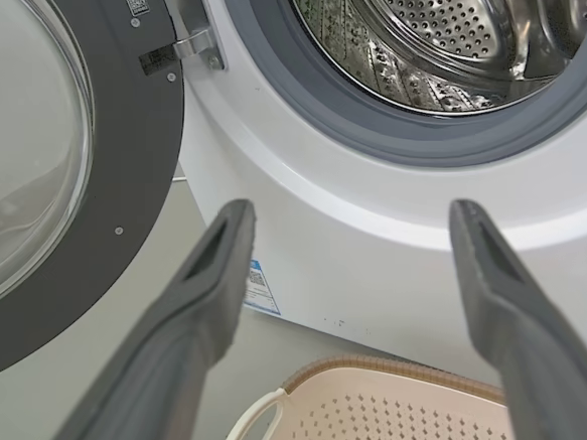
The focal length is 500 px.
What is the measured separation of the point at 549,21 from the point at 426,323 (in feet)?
1.50

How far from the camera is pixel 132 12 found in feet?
1.41

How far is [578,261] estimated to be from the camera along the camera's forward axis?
396mm

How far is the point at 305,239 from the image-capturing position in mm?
580

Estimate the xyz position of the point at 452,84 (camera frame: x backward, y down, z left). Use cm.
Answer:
(-72.1, -20.4, -23.8)

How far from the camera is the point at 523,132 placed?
37.2 centimetres

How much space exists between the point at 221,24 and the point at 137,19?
3.10 inches

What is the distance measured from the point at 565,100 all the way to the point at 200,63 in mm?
344

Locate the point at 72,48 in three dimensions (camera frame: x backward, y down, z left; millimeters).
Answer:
(-404, -136, 174)

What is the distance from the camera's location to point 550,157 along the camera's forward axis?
0.37 metres

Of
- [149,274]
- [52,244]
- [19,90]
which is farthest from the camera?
[149,274]

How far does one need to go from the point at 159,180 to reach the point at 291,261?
20.3 centimetres

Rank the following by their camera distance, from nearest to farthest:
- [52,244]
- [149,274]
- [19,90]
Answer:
1. [19,90]
2. [52,244]
3. [149,274]

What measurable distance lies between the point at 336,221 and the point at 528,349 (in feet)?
1.50

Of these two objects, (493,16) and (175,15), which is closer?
(175,15)

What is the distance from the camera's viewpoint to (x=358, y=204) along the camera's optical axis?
1.701 feet

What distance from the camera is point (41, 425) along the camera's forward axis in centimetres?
74.2

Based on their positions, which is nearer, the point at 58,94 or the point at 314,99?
the point at 58,94

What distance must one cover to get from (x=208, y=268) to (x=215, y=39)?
436mm

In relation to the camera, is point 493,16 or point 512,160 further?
point 493,16

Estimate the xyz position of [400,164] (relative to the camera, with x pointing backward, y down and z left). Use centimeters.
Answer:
(-46.0, -5.2, -10.0)

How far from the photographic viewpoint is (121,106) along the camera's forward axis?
0.44m

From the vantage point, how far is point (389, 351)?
634 millimetres
